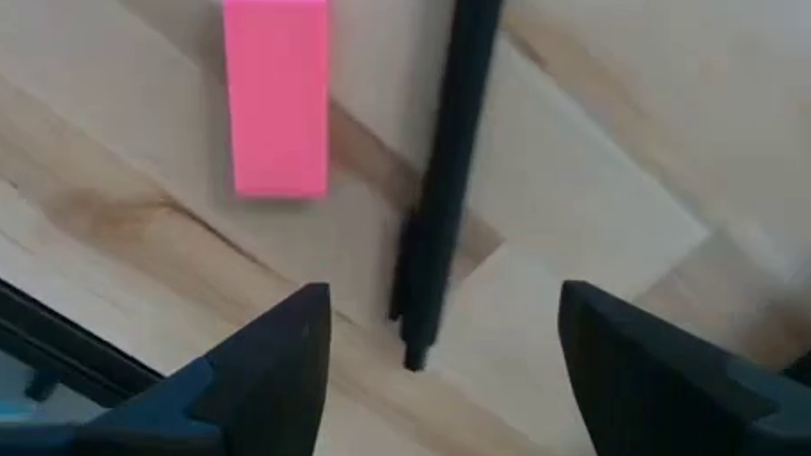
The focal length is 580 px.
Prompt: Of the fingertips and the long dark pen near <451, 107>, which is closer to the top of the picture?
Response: The long dark pen near <451, 107>

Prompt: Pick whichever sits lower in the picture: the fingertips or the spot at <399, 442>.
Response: The spot at <399, 442>

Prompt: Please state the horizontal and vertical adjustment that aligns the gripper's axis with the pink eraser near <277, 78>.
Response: Left: 4 cm, up: 4 cm

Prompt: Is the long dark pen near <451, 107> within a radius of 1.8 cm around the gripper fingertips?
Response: Nope

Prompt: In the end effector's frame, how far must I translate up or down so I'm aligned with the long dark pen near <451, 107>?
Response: Up: 3 cm

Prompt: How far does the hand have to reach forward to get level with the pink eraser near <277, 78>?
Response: 3 cm

